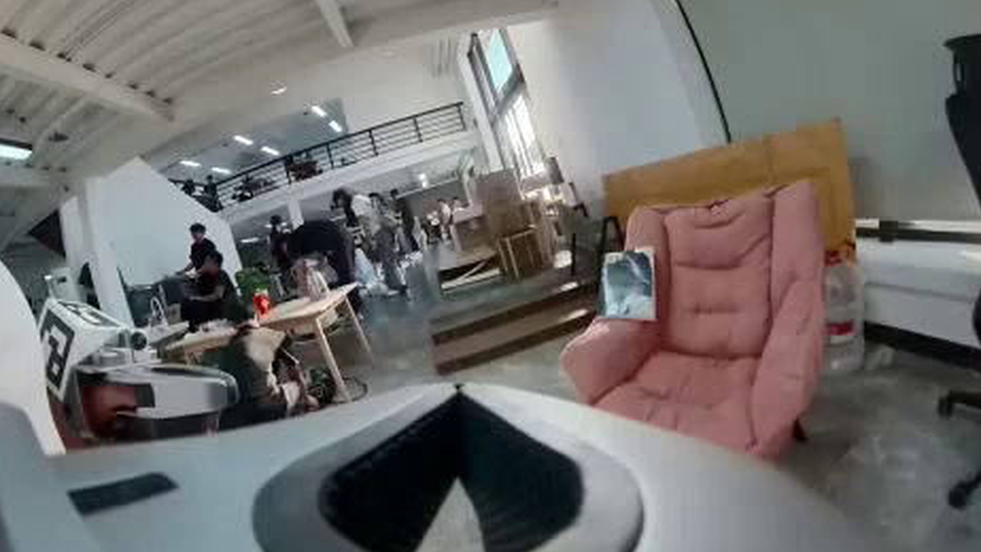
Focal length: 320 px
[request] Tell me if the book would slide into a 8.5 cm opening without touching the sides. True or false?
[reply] False.
